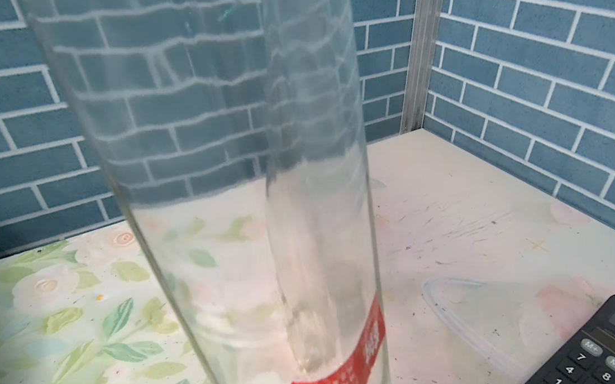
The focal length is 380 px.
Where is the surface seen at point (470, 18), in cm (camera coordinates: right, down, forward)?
(27.5, -26.6, 66.9)

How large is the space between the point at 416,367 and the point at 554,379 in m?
0.12

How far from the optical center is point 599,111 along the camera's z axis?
52.1 centimetres

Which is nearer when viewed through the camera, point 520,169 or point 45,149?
point 45,149

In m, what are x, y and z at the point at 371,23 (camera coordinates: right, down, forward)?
(0.113, -0.264, 0.694)

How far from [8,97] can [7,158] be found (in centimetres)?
7.0

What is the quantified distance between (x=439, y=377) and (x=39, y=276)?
0.45m

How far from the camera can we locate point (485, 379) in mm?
317

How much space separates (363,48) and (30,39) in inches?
18.89

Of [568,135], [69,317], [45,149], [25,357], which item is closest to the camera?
[25,357]

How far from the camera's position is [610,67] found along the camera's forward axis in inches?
19.84

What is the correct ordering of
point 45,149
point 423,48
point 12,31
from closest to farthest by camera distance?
point 12,31
point 45,149
point 423,48

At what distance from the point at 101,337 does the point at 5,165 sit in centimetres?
25.9

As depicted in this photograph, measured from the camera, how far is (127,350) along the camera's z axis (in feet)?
1.15

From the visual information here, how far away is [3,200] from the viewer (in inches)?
19.54

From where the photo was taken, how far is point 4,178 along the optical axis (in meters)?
0.49

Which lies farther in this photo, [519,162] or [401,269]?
[519,162]

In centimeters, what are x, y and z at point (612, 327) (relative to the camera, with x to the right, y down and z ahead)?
(28.4, 11.8, 32.4)

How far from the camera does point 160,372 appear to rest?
0.33 m

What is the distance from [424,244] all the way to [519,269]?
0.375ft

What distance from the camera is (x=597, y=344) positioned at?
315 millimetres

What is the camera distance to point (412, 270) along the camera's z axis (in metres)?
0.44

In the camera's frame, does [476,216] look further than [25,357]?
Yes
